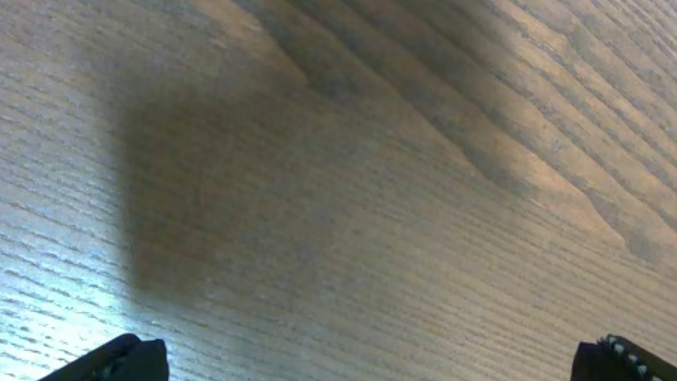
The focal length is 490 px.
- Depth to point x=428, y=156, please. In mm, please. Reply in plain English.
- Estimated at 184 mm.
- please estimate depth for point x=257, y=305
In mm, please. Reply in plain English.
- Around 169 mm.
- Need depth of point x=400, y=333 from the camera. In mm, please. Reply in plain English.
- Around 184 mm.
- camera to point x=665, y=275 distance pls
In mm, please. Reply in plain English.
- About 220 mm.
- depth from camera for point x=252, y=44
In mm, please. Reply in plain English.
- Close to 165 mm.
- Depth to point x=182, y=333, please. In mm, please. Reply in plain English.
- Roughly 163 mm from the viewpoint.
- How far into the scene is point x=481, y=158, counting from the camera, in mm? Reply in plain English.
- Around 190 mm.
